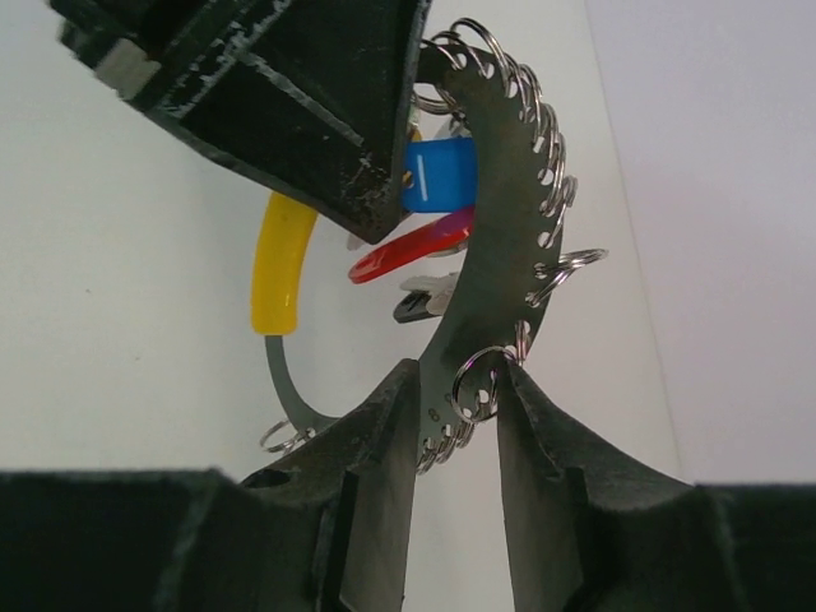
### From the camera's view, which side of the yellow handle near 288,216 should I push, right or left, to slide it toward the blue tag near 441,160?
left

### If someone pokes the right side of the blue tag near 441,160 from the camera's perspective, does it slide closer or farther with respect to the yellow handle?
closer

